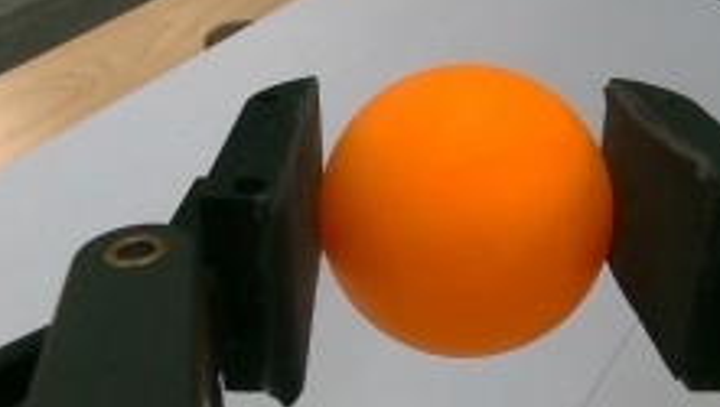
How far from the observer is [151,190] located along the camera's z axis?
368mm

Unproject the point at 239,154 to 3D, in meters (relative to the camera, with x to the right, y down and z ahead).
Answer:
(-0.015, -0.006, 0.093)

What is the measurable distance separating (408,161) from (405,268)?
0.015 meters

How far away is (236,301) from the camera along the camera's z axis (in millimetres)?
87

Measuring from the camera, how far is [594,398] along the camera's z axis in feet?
0.935

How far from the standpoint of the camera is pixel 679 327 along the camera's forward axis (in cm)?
8.6

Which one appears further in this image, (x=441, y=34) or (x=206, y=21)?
(x=206, y=21)

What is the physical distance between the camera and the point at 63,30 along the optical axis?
5.568ft

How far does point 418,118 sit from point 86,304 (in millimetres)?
51

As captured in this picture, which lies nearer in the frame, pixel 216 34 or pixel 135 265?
pixel 135 265

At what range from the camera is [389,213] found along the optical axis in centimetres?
9.8

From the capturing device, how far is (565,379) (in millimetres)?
291

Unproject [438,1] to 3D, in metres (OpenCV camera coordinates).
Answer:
(0.056, -0.143, 0.496)

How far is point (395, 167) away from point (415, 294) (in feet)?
0.059

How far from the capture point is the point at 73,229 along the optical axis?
0.350 meters

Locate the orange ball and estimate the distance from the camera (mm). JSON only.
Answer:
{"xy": [464, 210], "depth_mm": 95}

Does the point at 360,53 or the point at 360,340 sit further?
the point at 360,53
